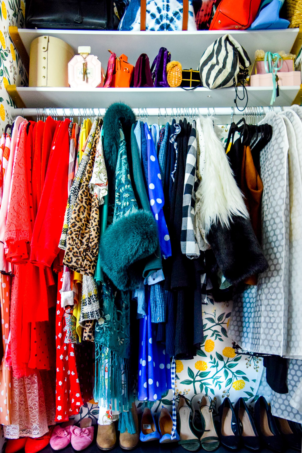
extra depth of the cream hat box at (49, 62) over the white polka dot garment at (157, 195) = 0.29 metres
the point at (121, 301) compared to the black and white striped bag at (223, 63), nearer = the point at (121, 301)
3D dist the black pump at (247, 426) to the closet rod at (146, 111) = 1.39 metres
viewer distance to the black pump at (247, 426) = 1.28 metres
the closet rod camera depth = 1.31 metres
more remote of the point at (117, 327) and the point at (209, 64) = the point at (209, 64)
the point at (27, 283) depth from viewpoint = 1.12 metres
real distance the black and white striped bag at (223, 63) to the cream hat box at (49, 62) = 0.77 metres
